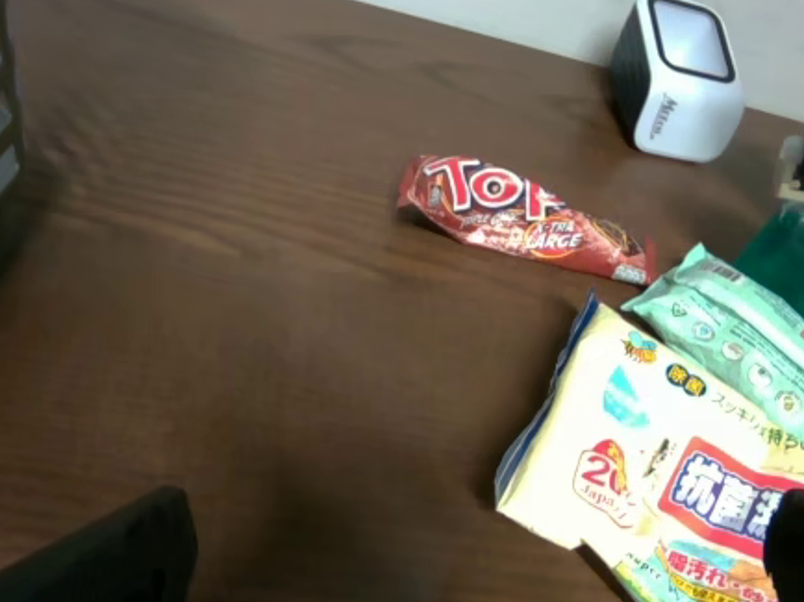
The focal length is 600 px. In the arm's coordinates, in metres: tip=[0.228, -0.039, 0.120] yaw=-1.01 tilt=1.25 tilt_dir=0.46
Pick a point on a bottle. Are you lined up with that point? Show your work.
Bottle: pixel (803, 254)
Where the gripper would land if lowered vertically: below the image
Error right in the image ≈ 0.210 m
Error up in the image ≈ 0.215 m
Image right, in the arm's axes = (cos(yaw), sin(yaw)) = (cos(-1.01), sin(-1.01)) = (0.532, -0.847)
Image up, in the arm's axes = (-sin(yaw), cos(yaw)) = (0.847, 0.532)
Move = error right * image right + error up * image up = 0.210 * (0.532, -0.847) + 0.215 * (0.847, 0.532) = (0.294, -0.063) m
Target = tip + move = (0.228, -0.039) + (0.294, -0.063) = (0.522, -0.102) m
Distance to move = sqrt(0.294^2 + (-0.063)^2) = 0.301 m
Lined up (within 0.02 m)? 0.301 >= 0.02, so no
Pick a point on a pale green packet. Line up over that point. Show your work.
Pale green packet: pixel (714, 312)
Where the gripper would land if lowered vertically: below the image
Error right in the image ≈ 0.163 m
Error up in the image ≈ 0.186 m
Image right, in the arm's axes = (cos(yaw), sin(yaw)) = (cos(-1.01), sin(-1.01)) = (0.532, -0.847)
Image up, in the arm's axes = (-sin(yaw), cos(yaw)) = (0.847, 0.532)
Move = error right * image right + error up * image up = 0.163 * (0.532, -0.847) + 0.186 * (0.847, 0.532) = (0.244, -0.039) m
Target = tip + move = (0.228, -0.039) + (0.244, -0.039) = (0.472, -0.078) m
Distance to move = sqrt(0.244^2 + (-0.039)^2) = 0.247 m
Lined up before moving (within 0.02 m)? 0.247 >= 0.02, so no
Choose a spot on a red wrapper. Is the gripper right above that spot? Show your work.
Red wrapper: pixel (495, 210)
Where the gripper would land if lowered vertically: below the image
Error right in the image ≈ 0.040 m
Error up in the image ≈ 0.230 m
Image right, in the arm's axes = (cos(yaw), sin(yaw)) = (cos(-1.01), sin(-1.01)) = (0.532, -0.847)
Image up, in the arm's axes = (-sin(yaw), cos(yaw)) = (0.847, 0.532)
Move = error right * image right + error up * image up = 0.040 * (0.532, -0.847) + 0.230 * (0.847, 0.532) = (0.216, 0.088) m
Target = tip + move = (0.228, -0.039) + (0.216, 0.088) = (0.444, 0.049) m
Distance to move = sqrt(0.216^2 + 0.088^2) = 0.233 m
Lined up (within 0.02 m)? 0.233 >= 0.02, so no
